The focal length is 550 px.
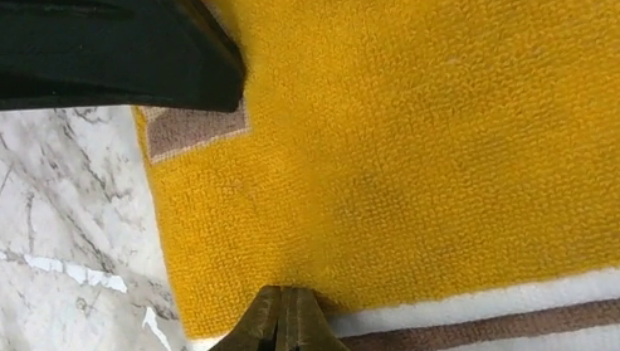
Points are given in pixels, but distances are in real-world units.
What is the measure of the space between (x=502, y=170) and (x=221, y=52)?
0.074 meters

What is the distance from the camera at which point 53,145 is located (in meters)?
0.210

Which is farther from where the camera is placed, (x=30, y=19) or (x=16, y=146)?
(x=16, y=146)

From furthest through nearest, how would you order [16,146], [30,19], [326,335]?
[16,146] → [30,19] → [326,335]

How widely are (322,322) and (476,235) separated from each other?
0.038m

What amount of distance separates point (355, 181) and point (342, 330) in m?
0.038

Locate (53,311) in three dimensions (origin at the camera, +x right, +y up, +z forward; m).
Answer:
(-0.105, -0.056, 0.218)

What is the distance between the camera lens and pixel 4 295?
0.237 m

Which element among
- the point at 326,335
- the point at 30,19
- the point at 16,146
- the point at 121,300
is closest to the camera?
the point at 326,335

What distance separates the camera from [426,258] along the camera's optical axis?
0.404ft

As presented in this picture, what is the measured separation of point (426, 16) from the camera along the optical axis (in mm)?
121

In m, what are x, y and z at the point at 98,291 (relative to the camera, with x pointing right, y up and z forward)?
(-0.080, -0.044, 0.202)

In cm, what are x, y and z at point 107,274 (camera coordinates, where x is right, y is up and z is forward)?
(-7.5, -3.7, 19.9)

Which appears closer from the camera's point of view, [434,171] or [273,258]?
[434,171]

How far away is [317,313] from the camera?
0.383ft

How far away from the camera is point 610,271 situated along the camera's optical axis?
0.104 m

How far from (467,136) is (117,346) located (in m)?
0.152

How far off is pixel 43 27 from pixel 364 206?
0.276 feet

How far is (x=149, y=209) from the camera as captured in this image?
0.607 feet

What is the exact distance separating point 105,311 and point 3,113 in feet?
0.306

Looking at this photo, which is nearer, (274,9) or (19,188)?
(274,9)

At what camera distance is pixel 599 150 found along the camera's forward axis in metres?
0.105

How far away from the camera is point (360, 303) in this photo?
0.434 feet
